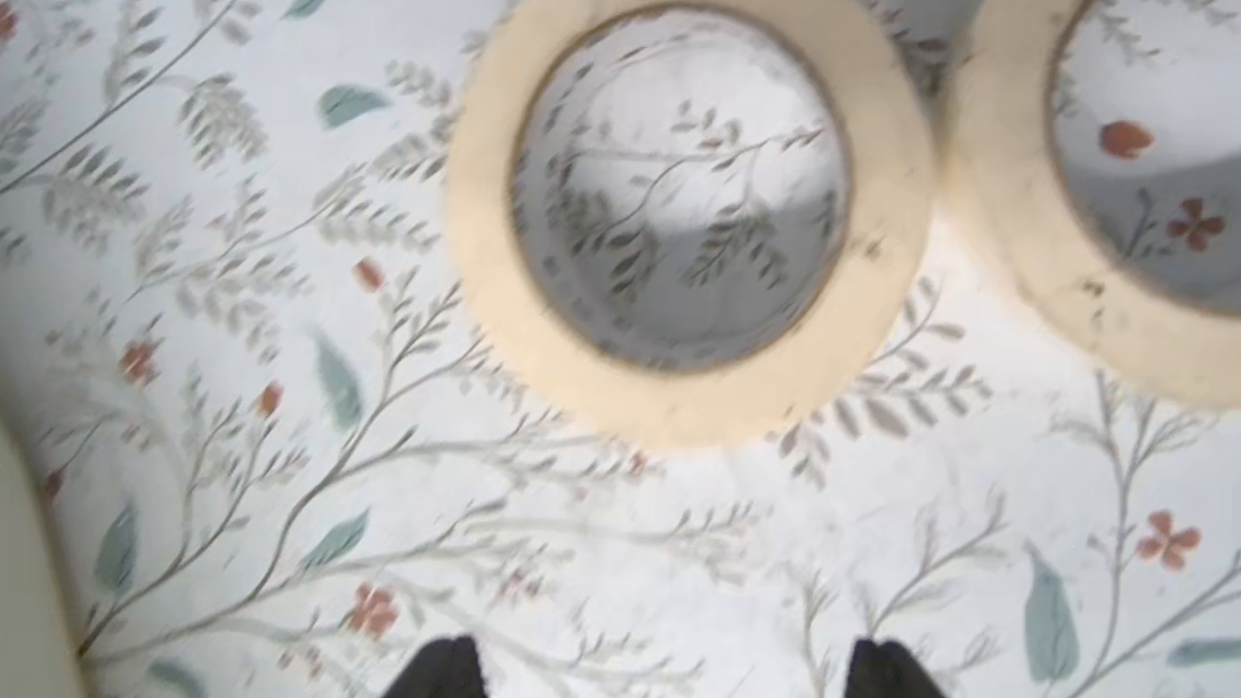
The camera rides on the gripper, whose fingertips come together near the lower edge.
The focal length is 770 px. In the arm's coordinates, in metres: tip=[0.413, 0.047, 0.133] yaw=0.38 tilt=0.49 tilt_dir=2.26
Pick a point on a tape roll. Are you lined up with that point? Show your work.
Tape roll: pixel (692, 139)
Where the gripper would land: (746, 440)
Error right in the image ~ -0.015 m
Error up in the image ~ 0.078 m
Image right, in the arm's axes = (cos(yaw), sin(yaw)) = (cos(0.38), sin(0.38)) = (0.929, 0.371)
Image up, in the arm's axes = (-sin(yaw), cos(yaw)) = (-0.371, 0.929)
Move = error right * image right + error up * image up = -0.015 * (0.929, 0.371) + 0.078 * (-0.371, 0.929) = (-0.043, 0.067) m
Goal = tip + move = (0.413, 0.047) + (-0.043, 0.067) = (0.370, 0.114) m
Distance to move = sqrt((-0.043)**2 + 0.067**2) = 0.080 m
Lined up (within 0.02 m)? 0.080 >= 0.02, so no
